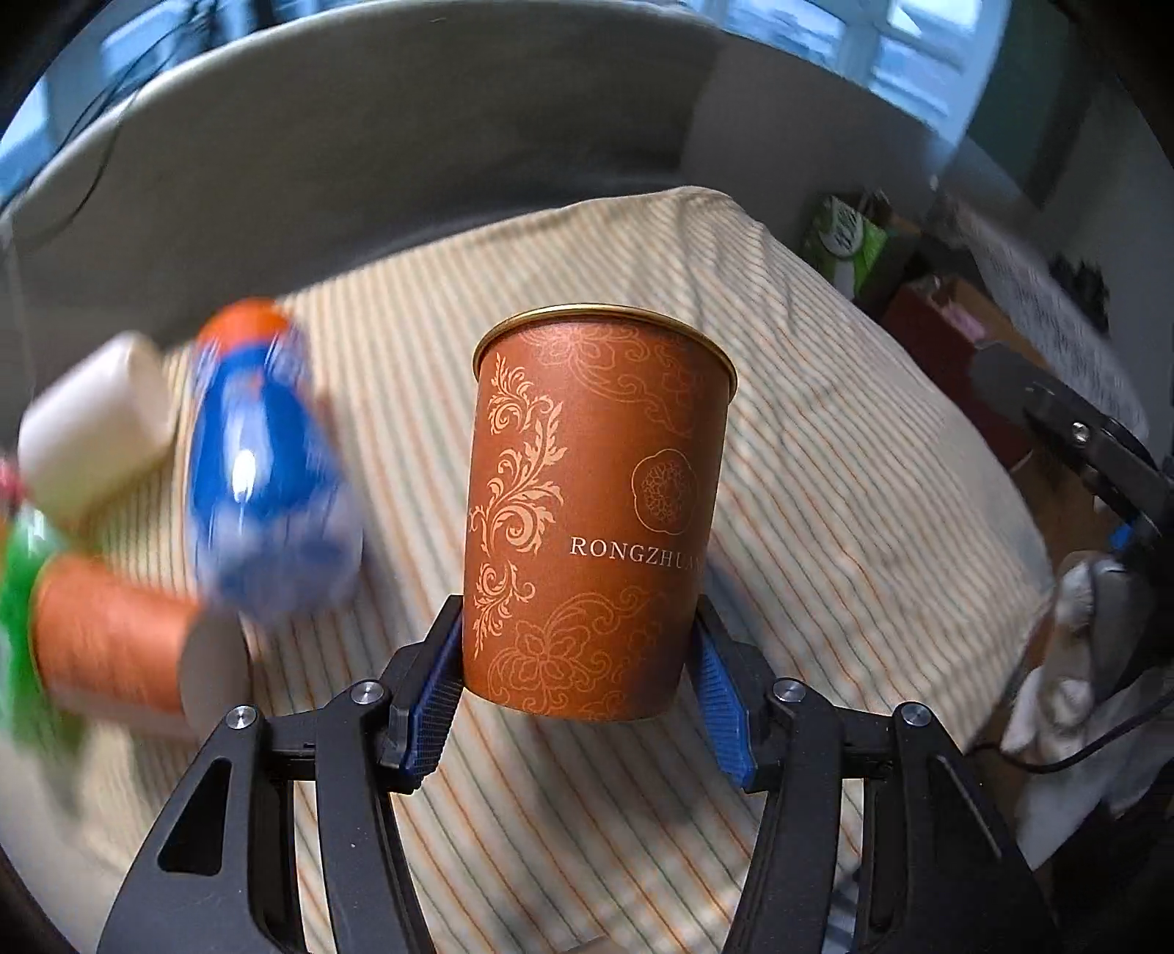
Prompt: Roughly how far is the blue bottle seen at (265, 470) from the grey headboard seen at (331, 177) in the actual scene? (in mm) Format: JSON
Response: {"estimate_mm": 266}

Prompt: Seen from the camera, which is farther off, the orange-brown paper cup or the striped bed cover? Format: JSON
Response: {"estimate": "striped bed cover"}

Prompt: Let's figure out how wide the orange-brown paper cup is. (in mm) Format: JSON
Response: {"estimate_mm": 56}

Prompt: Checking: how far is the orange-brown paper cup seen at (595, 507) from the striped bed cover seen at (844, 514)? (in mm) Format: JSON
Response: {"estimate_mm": 158}

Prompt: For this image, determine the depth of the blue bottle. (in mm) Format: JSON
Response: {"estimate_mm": 109}

